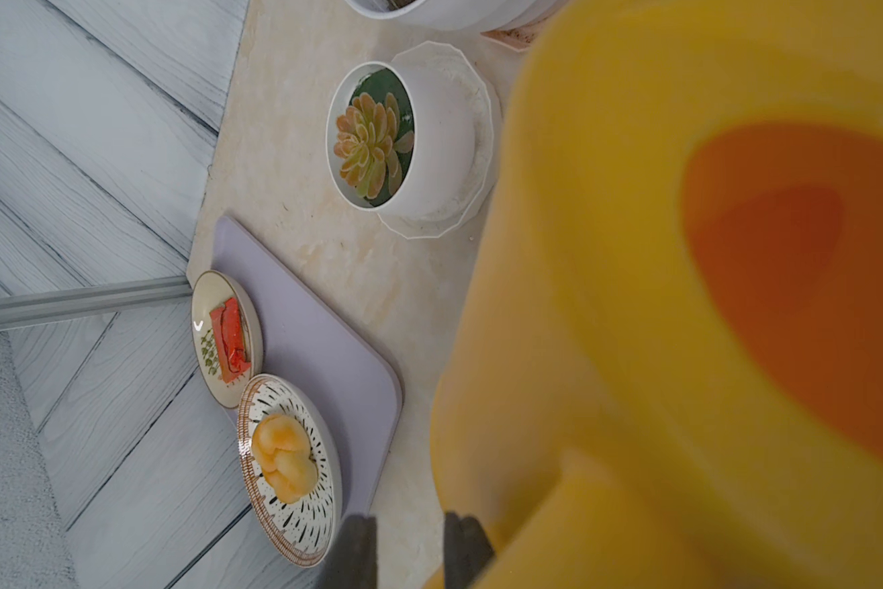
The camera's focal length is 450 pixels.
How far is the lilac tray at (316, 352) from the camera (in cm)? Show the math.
Actual span ≈ 28.6 cm
Edges: (250, 234), (382, 467)
Apparent span = sqrt((382 - 250)^2 + (467 - 234)^2) = 268 px
Depth = focal length * actual span / apparent span = 450 * 28.6 / 268 = 48.0 cm
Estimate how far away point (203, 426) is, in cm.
64.9
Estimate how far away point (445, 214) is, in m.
0.321
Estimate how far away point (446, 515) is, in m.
0.085
